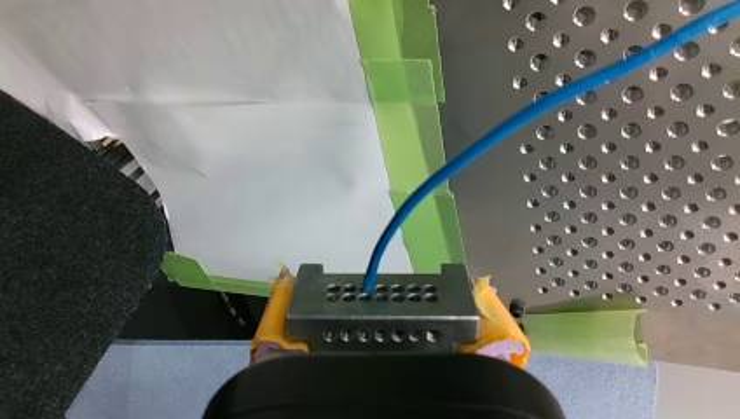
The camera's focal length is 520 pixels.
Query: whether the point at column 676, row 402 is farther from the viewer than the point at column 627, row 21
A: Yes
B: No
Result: A
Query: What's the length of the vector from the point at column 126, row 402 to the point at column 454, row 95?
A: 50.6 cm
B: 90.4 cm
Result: A
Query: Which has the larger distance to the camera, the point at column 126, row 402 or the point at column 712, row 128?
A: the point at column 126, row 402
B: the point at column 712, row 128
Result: A
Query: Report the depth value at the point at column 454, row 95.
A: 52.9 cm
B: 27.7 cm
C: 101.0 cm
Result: B
